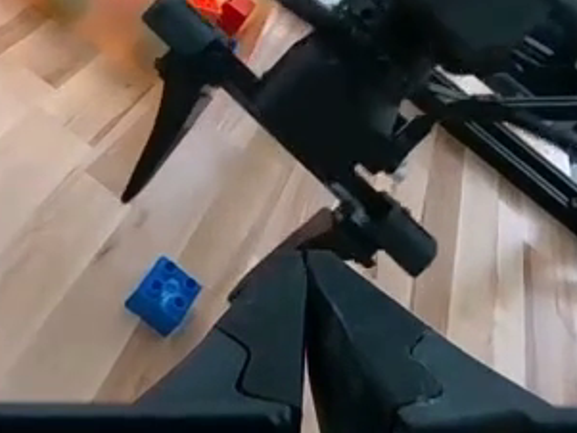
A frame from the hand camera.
**Question:** If the camera were level and pointing due north, would the tiny blue block located at x=160, y=301 be toward the west or east?
**Answer:** West.

**Question:** To move the tiny blue block located at x=160, y=301 closer to the middle of the picture, which way would it have to go, right or left?
**Answer:** Right.

